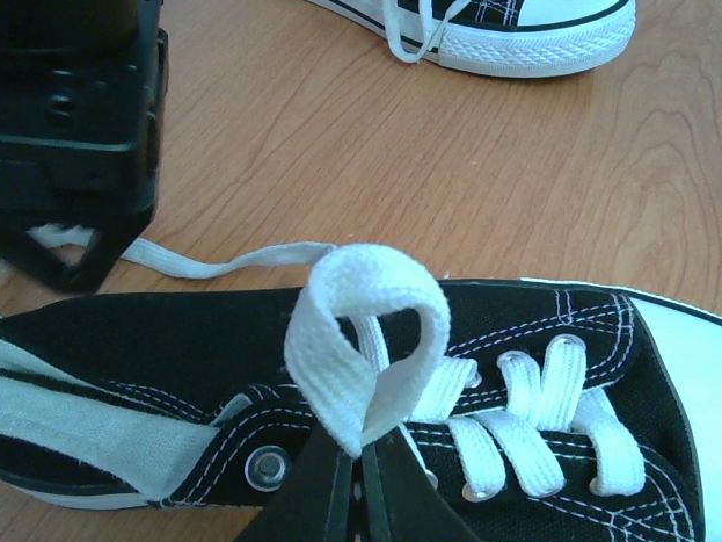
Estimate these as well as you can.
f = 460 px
For my depth test, please say which of point (x=452, y=236) and point (x=148, y=142) is the farther object. point (x=452, y=236)
For my depth test, please say which of point (x=294, y=358) and point (x=425, y=264) is the farther object. point (x=425, y=264)
For my depth test, please say which of point (x=312, y=305) and point (x=618, y=259) is the farther object. point (x=618, y=259)
What depth would a depth sensor at the camera report for point (x=101, y=199)? Round it. 5 inches
Work out how far point (x=294, y=358) is from point (x=425, y=264). Round it. 5 inches
